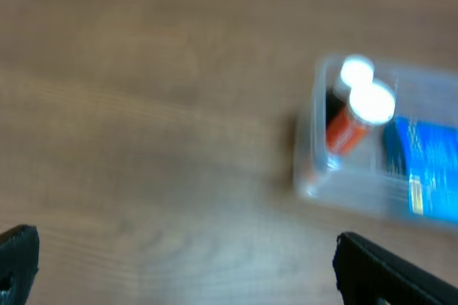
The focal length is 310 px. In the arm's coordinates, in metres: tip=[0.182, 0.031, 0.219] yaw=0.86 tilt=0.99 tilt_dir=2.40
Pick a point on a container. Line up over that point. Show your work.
Container: pixel (443, 98)
Going straight down, the gripper lands at: (171, 293)
Error right in the picture ≈ 0.283 m
Error up in the picture ≈ 0.183 m
Picture right, in the arm's axes = (cos(yaw), sin(yaw)) = (cos(0.86), sin(0.86)) = (0.652, 0.758)
Picture up, in the arm's axes = (-sin(yaw), cos(yaw)) = (-0.758, 0.652)
Move = error right * picture right + error up * picture up = 0.283 * (0.652, 0.758) + 0.183 * (-0.758, 0.652) = (0.046, 0.334) m
Goal = tip + move = (0.182, 0.031) + (0.046, 0.334) = (0.228, 0.365) m
Distance to move = sqrt(0.046^2 + 0.334^2) = 0.337 m
Lined up already (within 0.02 m)? 0.337 >= 0.02, so no
